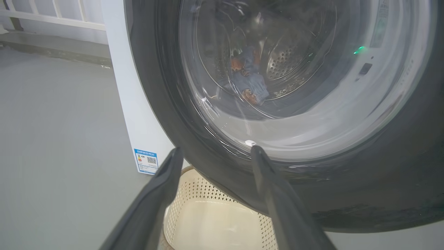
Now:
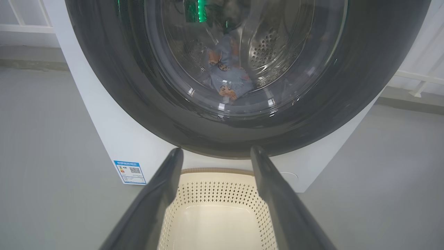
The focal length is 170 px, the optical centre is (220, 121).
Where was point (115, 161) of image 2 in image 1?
[135, 150]
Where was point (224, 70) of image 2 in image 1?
[247, 76]
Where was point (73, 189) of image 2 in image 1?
[91, 171]
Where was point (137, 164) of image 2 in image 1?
[154, 155]
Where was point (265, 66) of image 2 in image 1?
[282, 77]
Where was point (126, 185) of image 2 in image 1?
[141, 174]
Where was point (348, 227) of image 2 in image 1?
[347, 241]
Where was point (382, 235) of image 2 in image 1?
out of view
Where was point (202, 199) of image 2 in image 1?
[209, 196]
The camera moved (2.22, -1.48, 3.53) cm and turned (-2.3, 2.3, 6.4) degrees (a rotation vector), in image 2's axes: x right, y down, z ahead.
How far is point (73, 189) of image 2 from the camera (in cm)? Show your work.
Same point in image 1: (91, 171)
Lens distortion: too large to triangulate
Estimated depth ≈ 49.1 cm
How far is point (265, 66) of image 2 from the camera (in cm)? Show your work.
Same point in image 1: (282, 77)
Lens distortion: small
Without the rotation = (282, 77) rotated by (2.3, -2.3, -6.4) degrees = (269, 64)
Shift in x = 269 − 265 = 4 px, too small to triangulate
Estimated depth ≈ 36.4 cm
